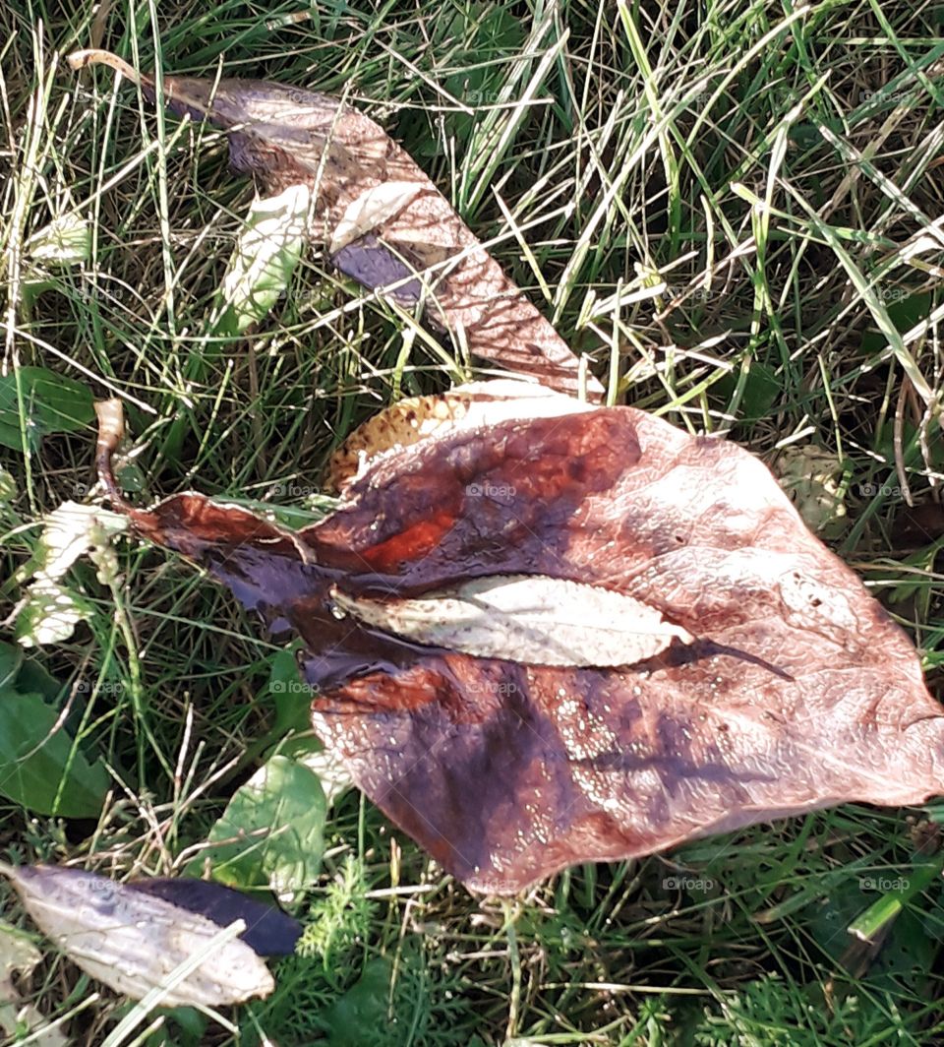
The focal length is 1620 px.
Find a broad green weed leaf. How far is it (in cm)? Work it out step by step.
Position in the image: (271, 831)
Edges: (240, 886), (306, 768)
Span in the image = √((306 − 240)² + (886 − 768)²) = 135 px
Actual span ≈ 2.3 cm
Depth = focal length × actual span / span in the image = 1620 × 2.3 / 135 = 27.6 cm
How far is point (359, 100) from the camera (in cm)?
29.8
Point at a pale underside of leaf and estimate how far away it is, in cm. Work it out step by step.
Position in the image: (525, 622)
Edges: (337, 603), (692, 638)
Span in the image = √((692 − 337)² + (638 − 603)²) = 357 px
Actual span ≈ 5.8 cm
Depth = focal length × actual span / span in the image = 1620 × 5.8 / 357 = 26.3 cm
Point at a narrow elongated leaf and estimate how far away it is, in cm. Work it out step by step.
Position in the image: (371, 210)
Edges: (90, 50), (601, 394)
Span in the image = √((601 − 90)² + (394 − 50)²) = 616 px
Actual span ≈ 11.0 cm
Depth = focal length × actual span / span in the image = 1620 × 11.0 / 616 = 28.9 cm
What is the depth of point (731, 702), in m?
0.256
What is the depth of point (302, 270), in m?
0.297
